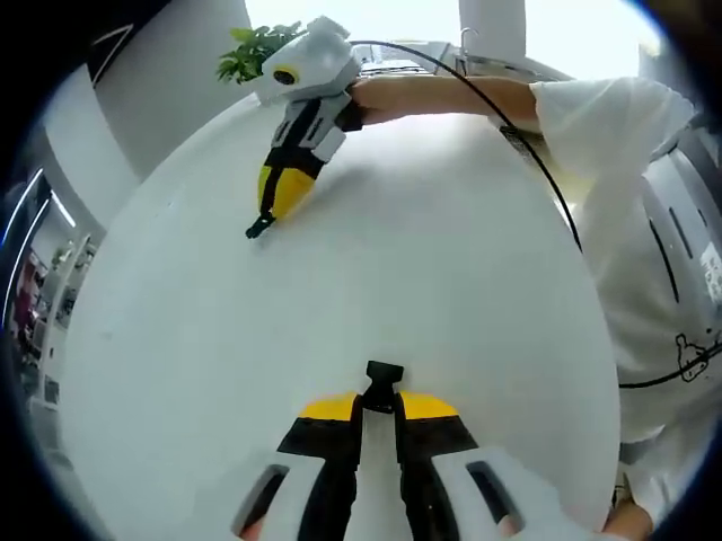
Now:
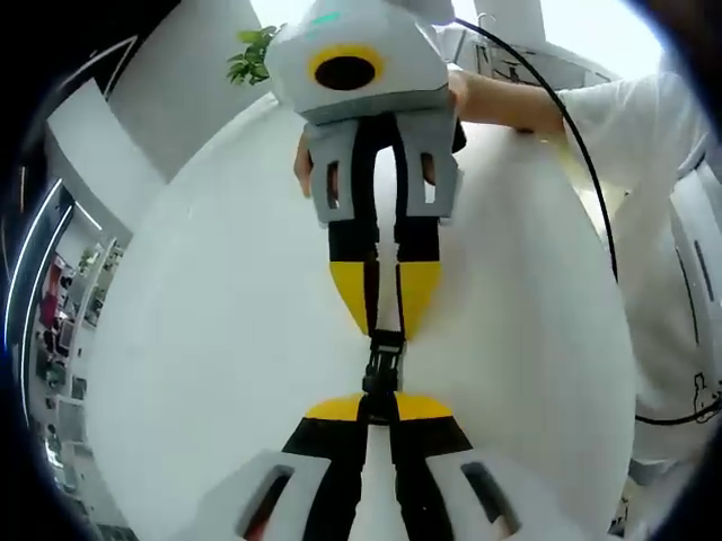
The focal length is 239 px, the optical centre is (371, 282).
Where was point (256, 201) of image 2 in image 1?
[240, 194]
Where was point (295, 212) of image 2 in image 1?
hidden
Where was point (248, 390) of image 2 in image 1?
[234, 380]
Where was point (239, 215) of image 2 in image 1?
[222, 208]
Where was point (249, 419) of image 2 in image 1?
[236, 411]
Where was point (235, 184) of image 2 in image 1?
[216, 179]
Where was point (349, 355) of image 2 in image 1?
[342, 337]
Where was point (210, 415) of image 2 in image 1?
[191, 410]
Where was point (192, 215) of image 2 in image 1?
[170, 209]
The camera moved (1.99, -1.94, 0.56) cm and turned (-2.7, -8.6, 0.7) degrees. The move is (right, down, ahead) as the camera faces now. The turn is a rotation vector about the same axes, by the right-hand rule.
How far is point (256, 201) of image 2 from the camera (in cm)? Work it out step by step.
Same point in image 1: (240, 194)
Lens distortion: too large to triangulate
Estimated depth: about 29.1 cm
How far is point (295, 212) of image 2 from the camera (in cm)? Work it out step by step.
Same point in image 1: hidden, so can't triangulate
Estimated depth: about 24.9 cm
